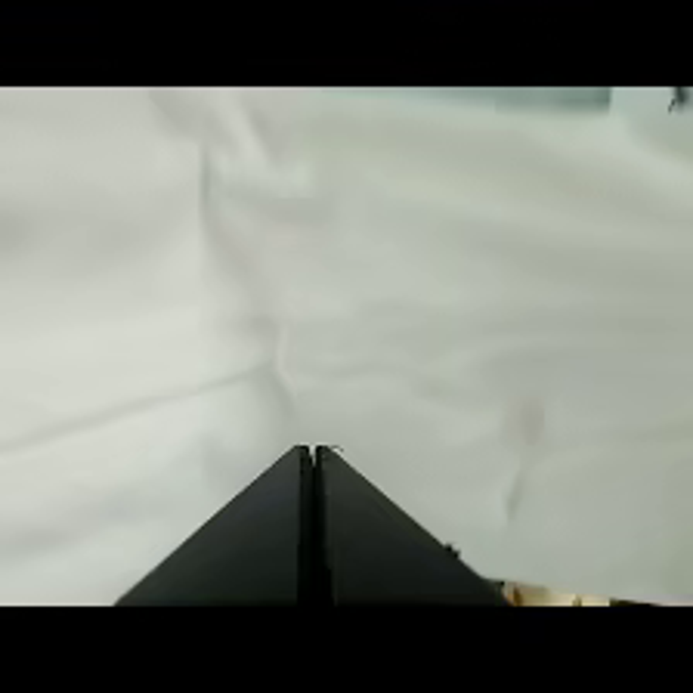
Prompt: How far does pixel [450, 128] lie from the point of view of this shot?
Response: Around 360 mm

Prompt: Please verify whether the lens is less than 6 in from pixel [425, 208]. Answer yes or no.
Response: No

